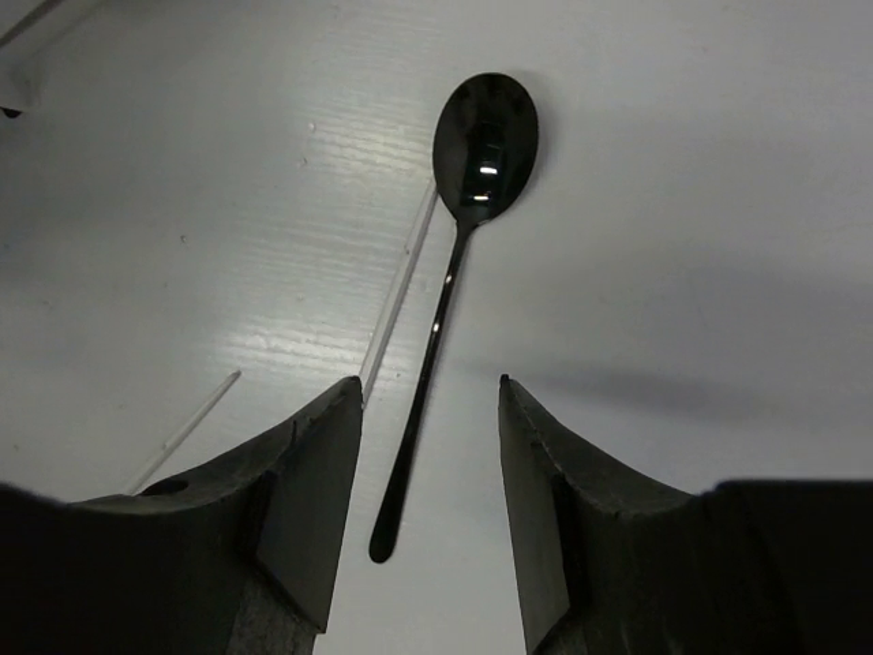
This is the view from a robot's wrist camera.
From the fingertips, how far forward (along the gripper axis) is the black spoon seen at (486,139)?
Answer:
9.0 cm
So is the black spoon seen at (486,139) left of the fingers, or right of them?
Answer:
right
